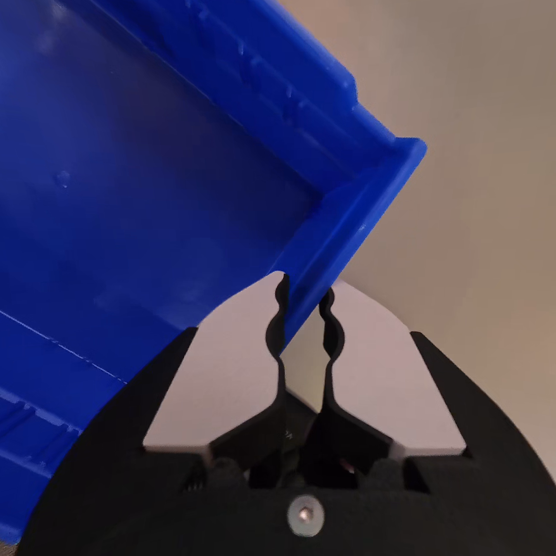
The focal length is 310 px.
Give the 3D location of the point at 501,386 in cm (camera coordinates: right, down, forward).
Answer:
(18.1, 8.8, 22.9)

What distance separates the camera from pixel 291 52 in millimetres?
120

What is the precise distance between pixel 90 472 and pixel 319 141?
0.491ft

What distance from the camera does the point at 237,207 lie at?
0.663 ft

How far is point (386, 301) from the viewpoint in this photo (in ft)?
0.718

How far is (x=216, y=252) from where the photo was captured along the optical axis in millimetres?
206

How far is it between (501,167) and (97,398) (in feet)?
1.008

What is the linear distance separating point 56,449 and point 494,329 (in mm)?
291

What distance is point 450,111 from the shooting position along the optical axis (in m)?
0.204

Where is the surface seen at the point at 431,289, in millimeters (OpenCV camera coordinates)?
(114, 9, 218)

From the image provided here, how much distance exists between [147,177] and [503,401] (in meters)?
0.306

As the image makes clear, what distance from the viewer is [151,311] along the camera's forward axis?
210 millimetres

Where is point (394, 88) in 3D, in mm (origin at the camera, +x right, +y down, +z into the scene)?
(76, -120, 202)

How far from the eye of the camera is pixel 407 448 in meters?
0.059

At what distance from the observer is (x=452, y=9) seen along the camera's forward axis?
0.197 m

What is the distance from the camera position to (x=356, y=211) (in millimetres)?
130
